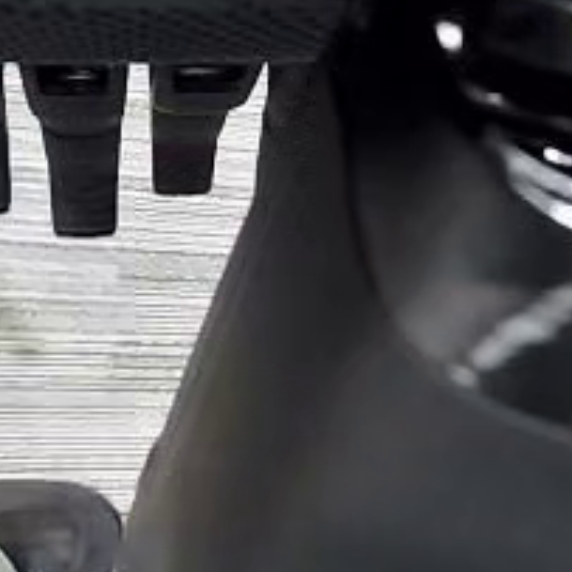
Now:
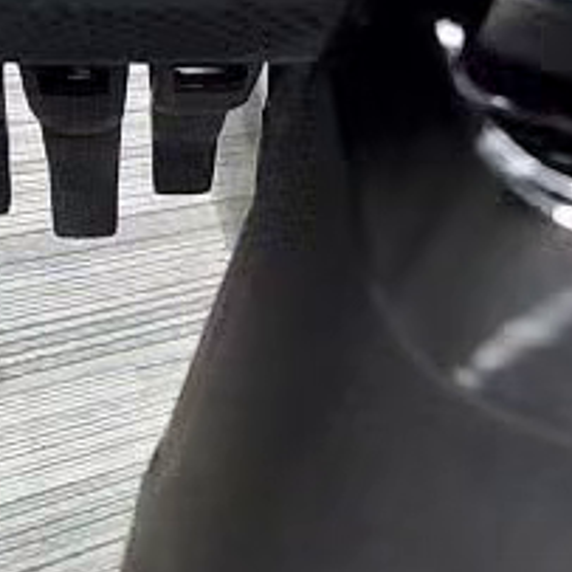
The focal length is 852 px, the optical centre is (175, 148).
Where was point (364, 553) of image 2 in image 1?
on the gripper
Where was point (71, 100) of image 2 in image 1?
on the gripper
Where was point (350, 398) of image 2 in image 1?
on the gripper
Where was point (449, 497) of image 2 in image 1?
on the gripper
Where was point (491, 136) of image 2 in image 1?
on the gripper
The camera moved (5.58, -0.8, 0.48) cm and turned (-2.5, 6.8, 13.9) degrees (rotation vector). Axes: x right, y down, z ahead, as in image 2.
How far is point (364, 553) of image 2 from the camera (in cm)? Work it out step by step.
Same point in image 1: it moves with the camera, so can't triangulate
Depth: about 7.3 cm
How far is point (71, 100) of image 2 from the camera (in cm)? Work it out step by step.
Same point in image 1: it moves with the camera, so can't triangulate
Depth: about 13.3 cm
